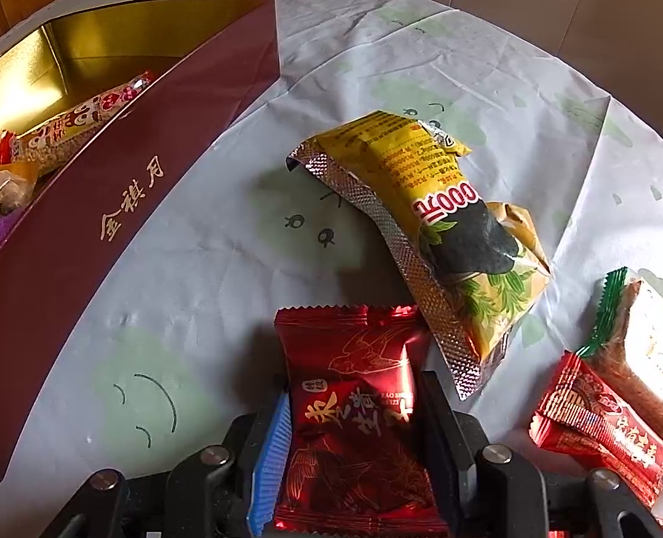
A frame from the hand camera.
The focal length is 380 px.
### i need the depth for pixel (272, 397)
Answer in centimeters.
approx. 10.1 cm

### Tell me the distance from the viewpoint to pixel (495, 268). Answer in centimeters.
approx. 11.6 cm

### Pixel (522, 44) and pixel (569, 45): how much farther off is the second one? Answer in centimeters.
approx. 55.9 cm

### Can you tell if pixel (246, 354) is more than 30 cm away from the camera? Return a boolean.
false

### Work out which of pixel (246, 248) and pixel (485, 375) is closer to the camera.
pixel (485, 375)

